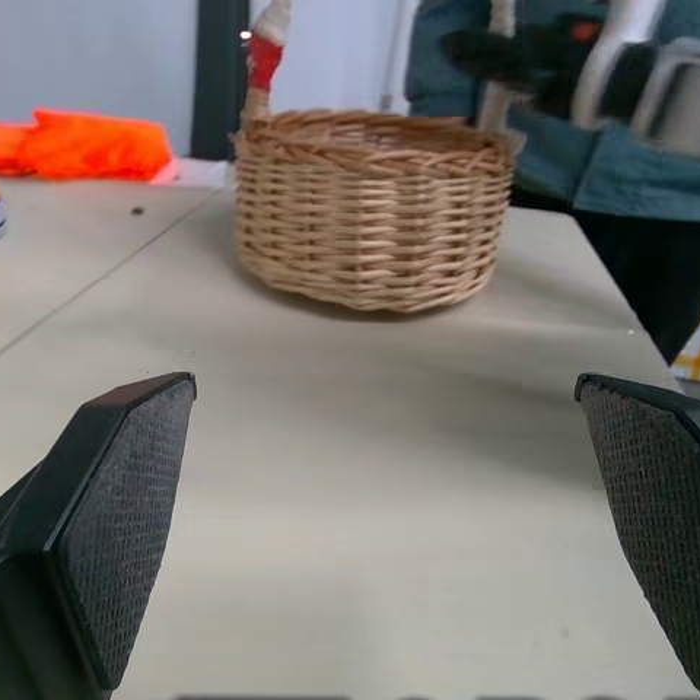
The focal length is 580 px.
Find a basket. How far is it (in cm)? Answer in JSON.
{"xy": [374, 206], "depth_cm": 33.8}
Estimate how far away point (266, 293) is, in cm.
39.5
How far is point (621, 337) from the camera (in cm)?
39.6
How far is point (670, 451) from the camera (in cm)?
7.6
